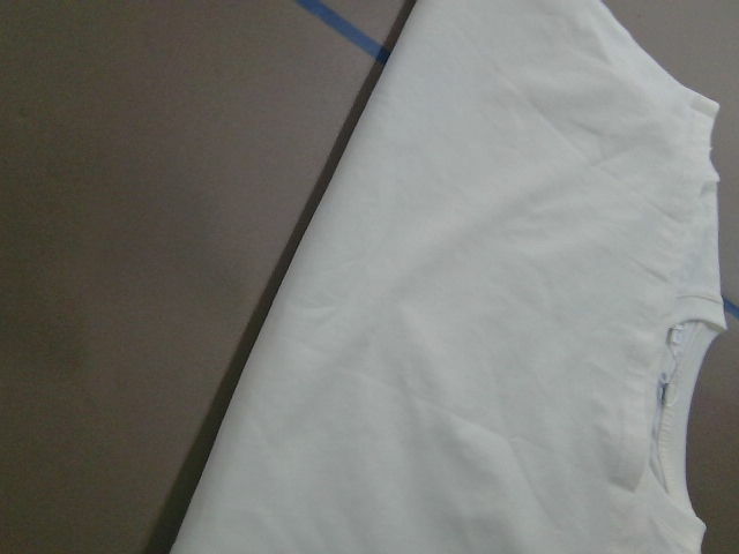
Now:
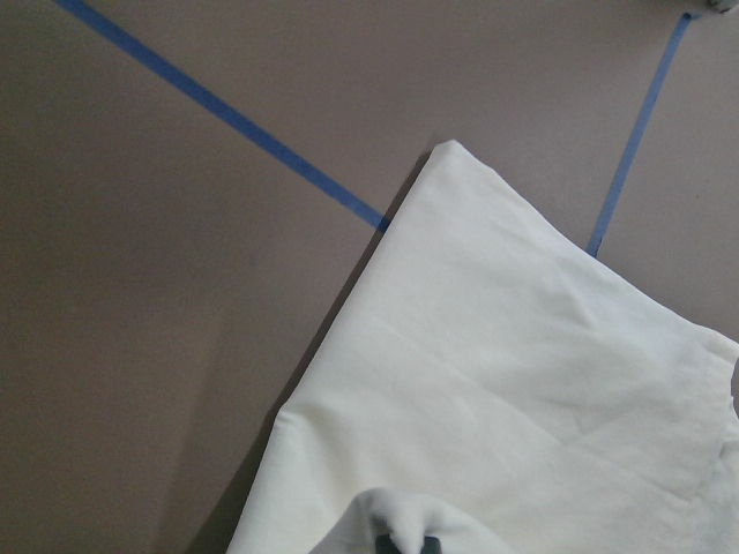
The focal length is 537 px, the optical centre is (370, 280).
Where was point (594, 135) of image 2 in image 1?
out of view
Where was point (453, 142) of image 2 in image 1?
out of view
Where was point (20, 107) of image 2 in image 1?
out of view
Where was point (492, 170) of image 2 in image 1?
out of view
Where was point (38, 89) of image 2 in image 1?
out of view
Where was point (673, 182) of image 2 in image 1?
out of view
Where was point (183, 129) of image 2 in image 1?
out of view
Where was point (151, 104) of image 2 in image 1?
out of view
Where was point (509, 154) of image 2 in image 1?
out of view
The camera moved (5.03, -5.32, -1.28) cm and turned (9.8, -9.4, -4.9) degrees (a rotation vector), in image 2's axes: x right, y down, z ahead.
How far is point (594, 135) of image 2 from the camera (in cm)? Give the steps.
Same point in image 1: out of view, so can't triangulate
Estimated depth ≈ 41.6 cm
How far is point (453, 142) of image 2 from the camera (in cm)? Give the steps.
Same point in image 1: out of view, so can't triangulate
Estimated depth ≈ 36.8 cm
